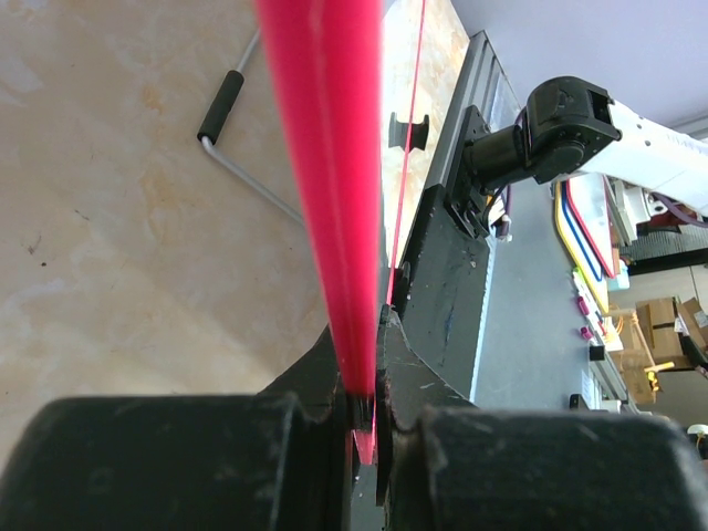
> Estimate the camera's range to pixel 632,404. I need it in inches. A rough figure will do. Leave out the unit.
34
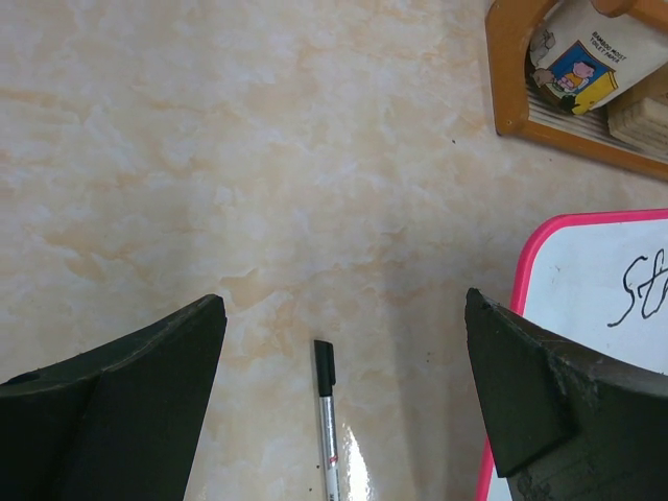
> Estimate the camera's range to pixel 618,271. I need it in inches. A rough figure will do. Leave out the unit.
9
